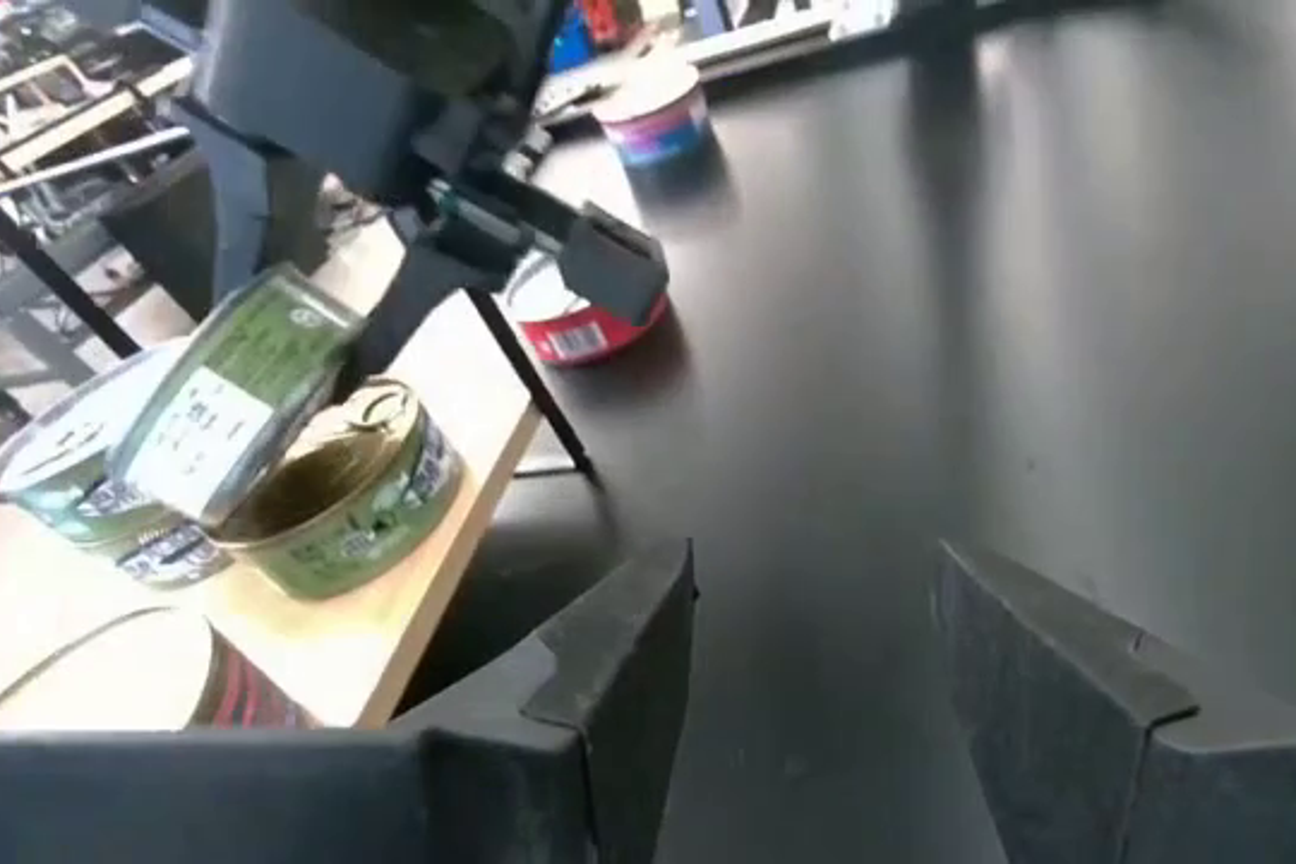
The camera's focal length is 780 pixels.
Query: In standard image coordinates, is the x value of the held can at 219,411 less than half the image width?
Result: yes
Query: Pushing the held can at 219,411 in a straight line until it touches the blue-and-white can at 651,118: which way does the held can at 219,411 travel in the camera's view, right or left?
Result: right
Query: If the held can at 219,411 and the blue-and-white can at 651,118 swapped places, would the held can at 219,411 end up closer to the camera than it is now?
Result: no
